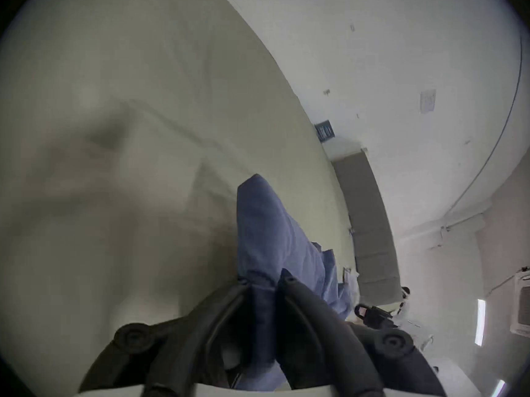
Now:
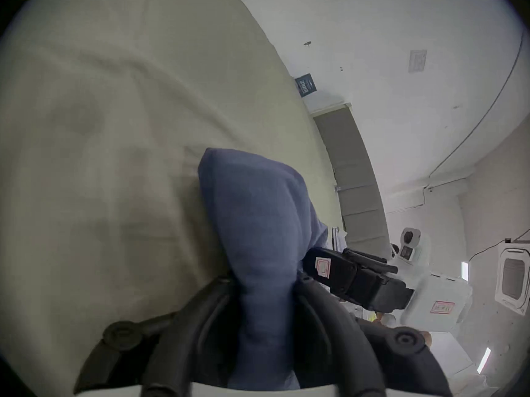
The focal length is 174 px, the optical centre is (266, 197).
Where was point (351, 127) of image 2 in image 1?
[367, 171]
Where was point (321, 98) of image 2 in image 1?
[339, 143]
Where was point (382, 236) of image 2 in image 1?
[393, 277]
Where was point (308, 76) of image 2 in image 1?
[327, 122]
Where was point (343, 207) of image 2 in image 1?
[356, 249]
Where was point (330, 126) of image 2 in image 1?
[347, 171]
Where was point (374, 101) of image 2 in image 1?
[389, 145]
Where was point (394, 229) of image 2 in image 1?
[406, 272]
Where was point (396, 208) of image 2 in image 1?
[413, 250]
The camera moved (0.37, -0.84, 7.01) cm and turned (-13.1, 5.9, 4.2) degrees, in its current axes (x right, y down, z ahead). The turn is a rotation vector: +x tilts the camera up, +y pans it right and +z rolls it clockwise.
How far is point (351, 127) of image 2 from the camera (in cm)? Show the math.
Match in image 1: (367, 171)
Lens distortion: too large to triangulate
Depth ≈ 107.5 cm
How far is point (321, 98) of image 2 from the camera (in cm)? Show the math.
Match in image 1: (339, 143)
Lens distortion: too large to triangulate
Depth ≈ 112.9 cm
